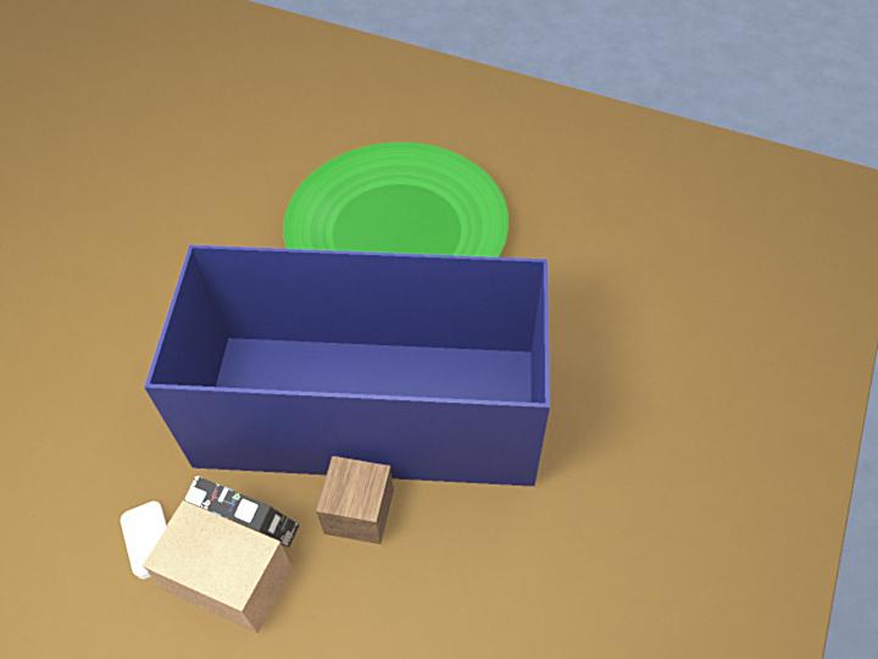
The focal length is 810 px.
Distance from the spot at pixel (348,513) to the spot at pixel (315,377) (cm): 18.9
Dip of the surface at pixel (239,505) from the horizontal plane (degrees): 13
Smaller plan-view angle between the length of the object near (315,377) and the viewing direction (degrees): 85
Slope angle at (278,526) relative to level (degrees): 90
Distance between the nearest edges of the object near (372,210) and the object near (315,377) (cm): 3.1
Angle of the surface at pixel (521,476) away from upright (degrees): 0
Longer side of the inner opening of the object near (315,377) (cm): 33.3
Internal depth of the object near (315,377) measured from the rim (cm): 15.1
